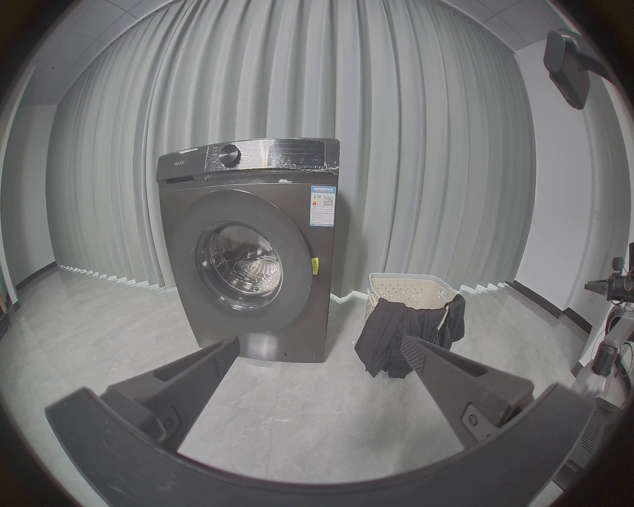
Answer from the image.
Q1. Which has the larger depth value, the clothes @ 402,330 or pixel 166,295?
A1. pixel 166,295

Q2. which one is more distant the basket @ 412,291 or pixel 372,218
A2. pixel 372,218

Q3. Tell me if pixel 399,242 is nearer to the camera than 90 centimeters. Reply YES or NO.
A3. NO.

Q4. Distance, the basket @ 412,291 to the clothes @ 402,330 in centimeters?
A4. 33.9

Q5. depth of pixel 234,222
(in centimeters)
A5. 46.2

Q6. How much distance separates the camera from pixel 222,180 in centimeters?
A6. 42.8

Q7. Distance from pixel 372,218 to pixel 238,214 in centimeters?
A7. 85.0

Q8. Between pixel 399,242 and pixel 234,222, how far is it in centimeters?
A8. 101.8

